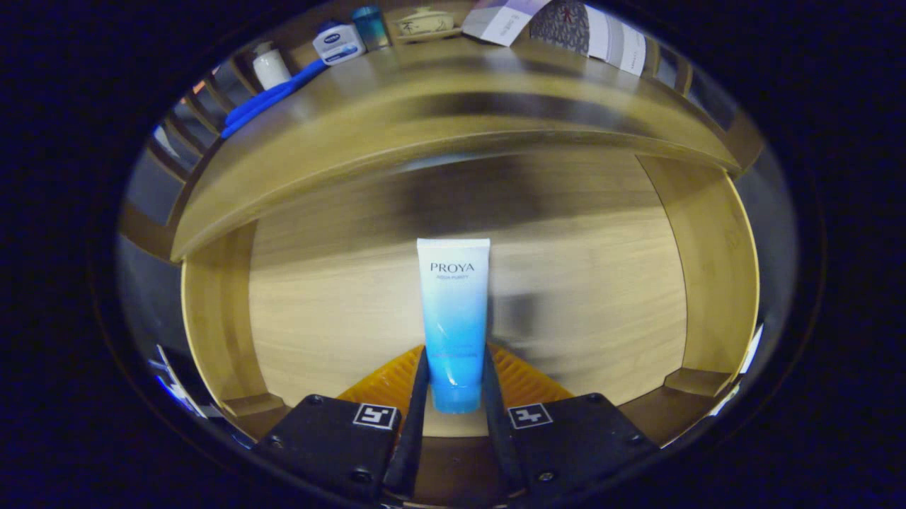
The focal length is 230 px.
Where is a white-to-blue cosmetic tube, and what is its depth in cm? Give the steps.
Position in the image: (454, 311)
Edge pixels: (423, 326), (486, 326)
Size in pixels = 486 - 423 = 63 px
True size ~ 3.5 cm
Distance from the camera = focal length * true size / size in pixels = 230 * 3.5 / 63 = 12.8 cm
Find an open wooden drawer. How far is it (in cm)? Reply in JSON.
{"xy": [580, 297], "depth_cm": 15.1}
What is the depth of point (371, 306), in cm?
17.2
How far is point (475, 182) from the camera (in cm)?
19.6
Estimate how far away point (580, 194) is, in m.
0.179
